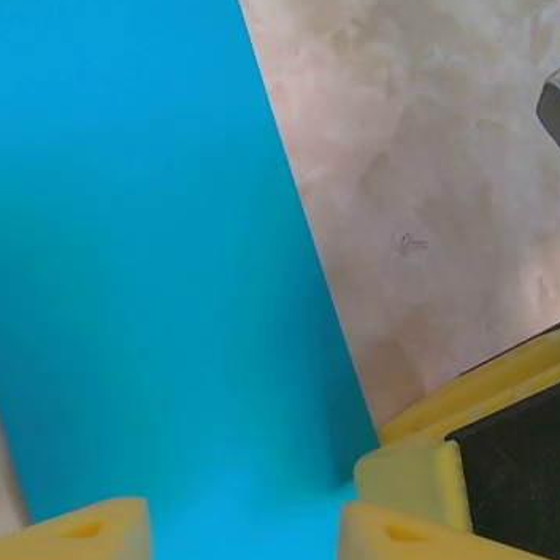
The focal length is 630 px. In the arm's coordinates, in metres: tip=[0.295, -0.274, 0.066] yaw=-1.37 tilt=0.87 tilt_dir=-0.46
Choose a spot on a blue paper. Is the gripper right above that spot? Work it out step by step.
Blue paper: at (69, 57)
Going straight down, the gripper lands at: (103, 495)
Error right in the image: about -0.015 m
Error up in the image: about 0.098 m
Image right, in the arm's axes = (cos(yaw), sin(yaw)) = (cos(-1.37), sin(-1.37)) = (0.199, -0.980)
Image up, in the arm's axes = (-sin(yaw), cos(yaw)) = (0.980, 0.199)
Move = error right * image right + error up * image up = -0.015 * (0.199, -0.980) + 0.098 * (0.980, 0.199) = (0.093, 0.034) m
Target = tip + move = (0.295, -0.274) + (0.093, 0.034) = (0.388, -0.240) m
Length of the move = sqrt(0.093^2 + 0.034^2) = 0.099 m
Lined up (within 0.02 m)? 0.099 >= 0.02, so no
